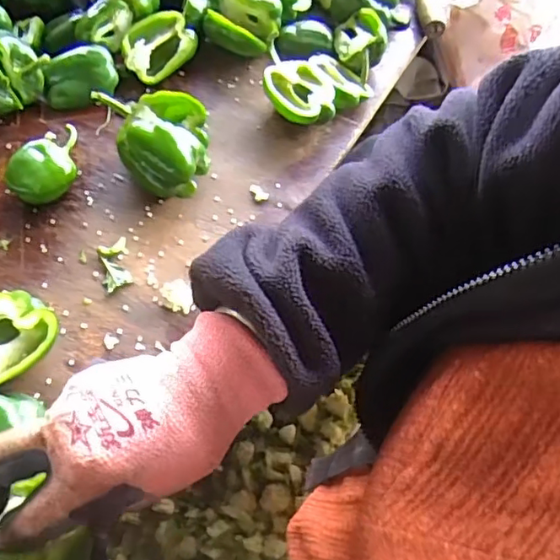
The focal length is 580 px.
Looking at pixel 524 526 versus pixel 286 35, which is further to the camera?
pixel 286 35

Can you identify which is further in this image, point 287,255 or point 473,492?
point 287,255

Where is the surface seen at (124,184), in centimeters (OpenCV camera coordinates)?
(-16.6, -10.2, 61.5)

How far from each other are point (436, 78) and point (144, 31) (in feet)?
1.908

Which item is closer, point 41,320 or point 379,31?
point 41,320

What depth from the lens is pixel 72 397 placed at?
279mm

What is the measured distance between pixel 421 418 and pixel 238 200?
1.277 ft

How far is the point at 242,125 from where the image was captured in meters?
0.669

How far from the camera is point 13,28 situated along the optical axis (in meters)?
0.687

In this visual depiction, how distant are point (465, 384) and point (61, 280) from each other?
0.416 m

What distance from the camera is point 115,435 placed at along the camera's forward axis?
265mm

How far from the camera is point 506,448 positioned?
0.797 feet

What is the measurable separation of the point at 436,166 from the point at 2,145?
51.0 centimetres

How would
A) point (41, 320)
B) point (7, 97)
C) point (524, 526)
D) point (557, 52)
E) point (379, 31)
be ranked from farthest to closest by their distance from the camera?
1. point (379, 31)
2. point (7, 97)
3. point (41, 320)
4. point (557, 52)
5. point (524, 526)

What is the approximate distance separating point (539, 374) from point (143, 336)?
1.221ft

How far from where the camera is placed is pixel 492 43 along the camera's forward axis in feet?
3.164

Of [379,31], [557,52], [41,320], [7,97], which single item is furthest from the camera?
[379,31]

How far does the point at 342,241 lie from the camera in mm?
307

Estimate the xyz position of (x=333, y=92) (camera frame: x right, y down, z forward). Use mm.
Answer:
(60, -209, 648)

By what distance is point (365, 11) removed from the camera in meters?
0.707

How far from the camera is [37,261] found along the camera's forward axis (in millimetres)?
556

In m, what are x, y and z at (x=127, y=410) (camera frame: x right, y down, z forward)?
(-0.073, 0.063, 0.276)

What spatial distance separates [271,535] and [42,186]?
468mm
